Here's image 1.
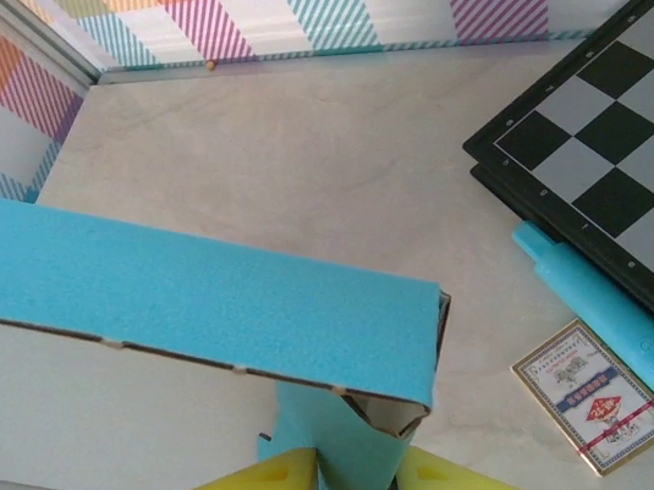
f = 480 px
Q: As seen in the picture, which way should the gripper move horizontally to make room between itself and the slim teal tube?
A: left
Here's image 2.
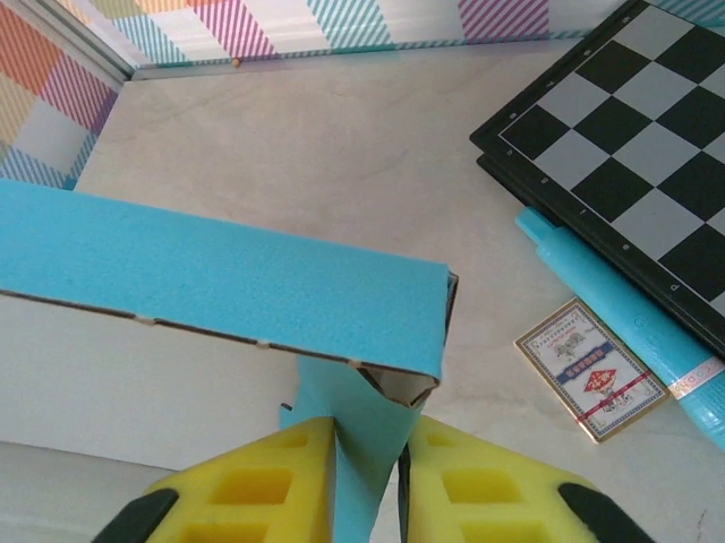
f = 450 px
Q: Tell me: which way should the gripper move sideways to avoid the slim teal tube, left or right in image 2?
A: left
